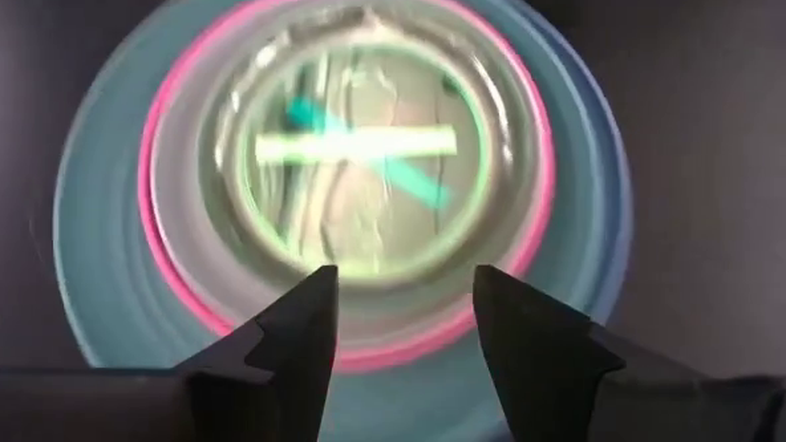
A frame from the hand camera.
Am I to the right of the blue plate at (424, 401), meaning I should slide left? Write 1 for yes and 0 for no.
0

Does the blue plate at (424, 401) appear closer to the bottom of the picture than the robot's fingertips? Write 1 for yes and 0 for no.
1.

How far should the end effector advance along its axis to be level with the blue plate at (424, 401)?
5.7 cm.

